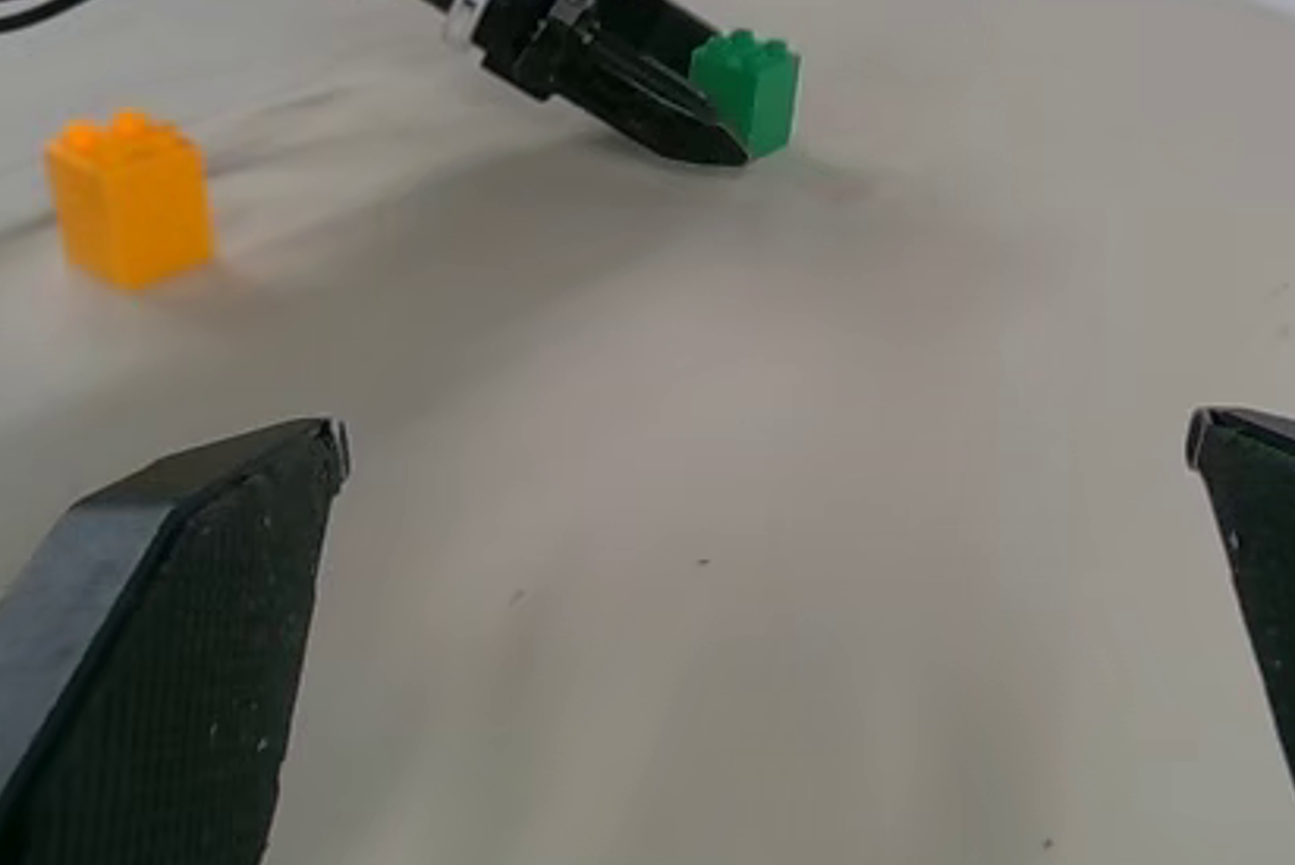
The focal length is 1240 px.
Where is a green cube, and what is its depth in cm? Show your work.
Location: (749, 92)
Edges: (718, 114), (797, 56)
Size in the image = √((797 − 718)² + (114 − 56)²) = 98 px
Actual size ≈ 3.7 cm
Depth = focal length × actual size / size in the image = 1240 × 3.7 / 98 = 46.8 cm
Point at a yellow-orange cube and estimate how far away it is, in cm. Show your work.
Location: (127, 196)
Edges: (114, 116), (151, 288)
Size in the image = √((151 − 114)² + (288 − 116)²) = 176 px
Actual size ≈ 5.3 cm
Depth = focal length × actual size / size in the image = 1240 × 5.3 / 176 = 37.3 cm
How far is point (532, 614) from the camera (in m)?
0.26
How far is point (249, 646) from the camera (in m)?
0.08
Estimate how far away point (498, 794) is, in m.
0.23
